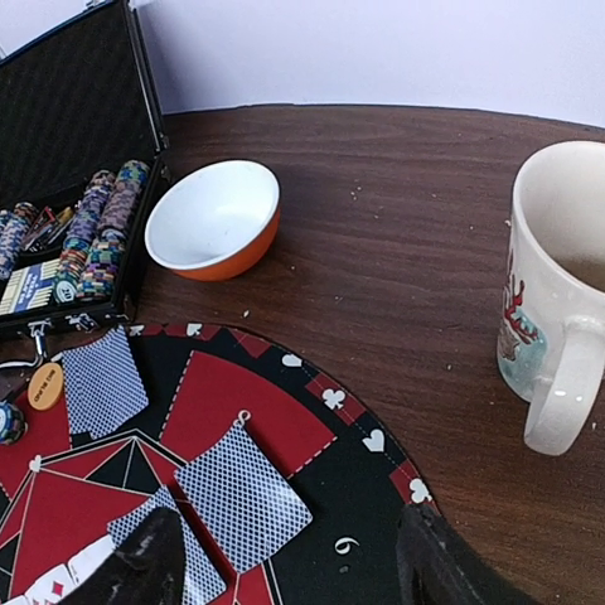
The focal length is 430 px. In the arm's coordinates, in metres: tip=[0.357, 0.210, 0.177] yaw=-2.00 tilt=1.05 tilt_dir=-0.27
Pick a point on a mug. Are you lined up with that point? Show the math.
Mug: pixel (580, 291)
Going straight down, the gripper lands at: (367, 546)
Gap right in the image ≈ 0.102 m
Gap up in the image ≈ 0.065 m
Image right, in the arm's axes = (cos(yaw), sin(yaw)) = (cos(-2.00), sin(-2.00)) = (-0.416, -0.909)
Image up, in the arm's axes = (-sin(yaw), cos(yaw)) = (0.909, -0.416)
Move = gap right · image right + gap up · image up = 0.102 · (-0.416, -0.909) + 0.065 · (0.909, -0.416) = (0.017, -0.120) m
New position = tip + move = (0.357, 0.210) + (0.017, -0.120) = (0.374, 0.090) m
Distance to move = √(0.017² + (-0.120)²) = 0.121 m
Lined up (within 0.02 m)? 0.121 ≥ 0.02, so no
